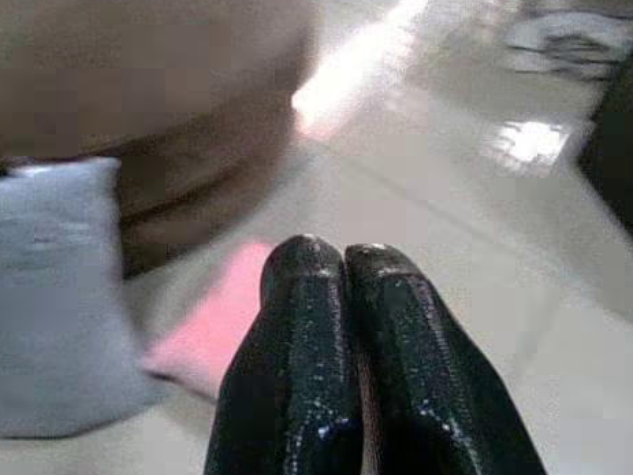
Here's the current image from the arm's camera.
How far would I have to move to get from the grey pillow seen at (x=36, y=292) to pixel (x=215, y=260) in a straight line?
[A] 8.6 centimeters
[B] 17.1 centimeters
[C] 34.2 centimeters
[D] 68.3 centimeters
C

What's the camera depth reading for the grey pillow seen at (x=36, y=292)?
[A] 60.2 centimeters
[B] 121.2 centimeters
A

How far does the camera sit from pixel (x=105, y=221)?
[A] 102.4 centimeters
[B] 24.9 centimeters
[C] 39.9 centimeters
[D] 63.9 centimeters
D

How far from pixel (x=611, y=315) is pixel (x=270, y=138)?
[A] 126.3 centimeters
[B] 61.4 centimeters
B

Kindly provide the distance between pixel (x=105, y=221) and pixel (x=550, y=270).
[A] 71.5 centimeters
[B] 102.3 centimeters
A

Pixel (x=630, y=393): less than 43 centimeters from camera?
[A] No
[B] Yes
A

